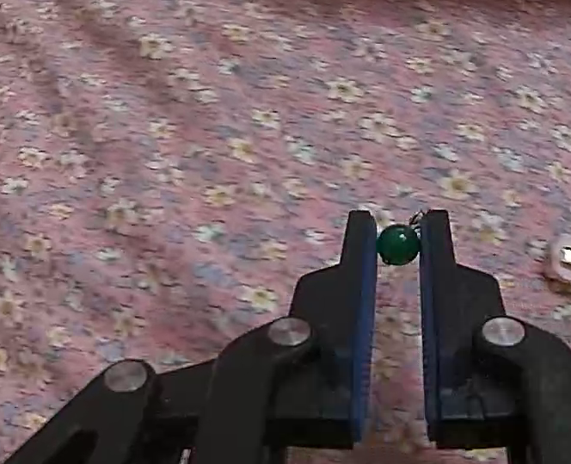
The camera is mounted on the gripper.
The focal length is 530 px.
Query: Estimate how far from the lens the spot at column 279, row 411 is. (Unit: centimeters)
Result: 7.7 centimeters
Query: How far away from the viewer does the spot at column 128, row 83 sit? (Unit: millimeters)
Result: 174 millimeters
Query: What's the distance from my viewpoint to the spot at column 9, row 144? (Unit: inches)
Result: 6.5 inches
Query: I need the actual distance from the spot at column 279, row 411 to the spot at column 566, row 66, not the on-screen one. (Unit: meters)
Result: 0.174 meters
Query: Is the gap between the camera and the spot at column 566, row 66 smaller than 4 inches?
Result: no
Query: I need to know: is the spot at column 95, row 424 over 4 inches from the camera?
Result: no
